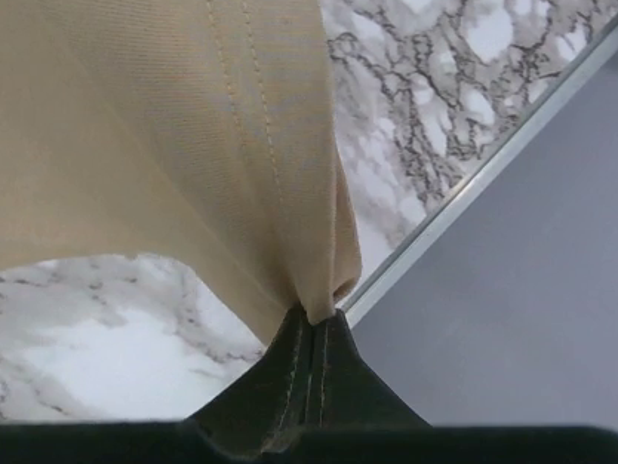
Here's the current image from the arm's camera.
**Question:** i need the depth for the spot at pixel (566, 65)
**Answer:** 259mm

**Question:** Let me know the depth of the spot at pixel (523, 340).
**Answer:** 277mm

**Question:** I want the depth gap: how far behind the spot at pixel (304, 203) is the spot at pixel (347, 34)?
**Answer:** 54mm

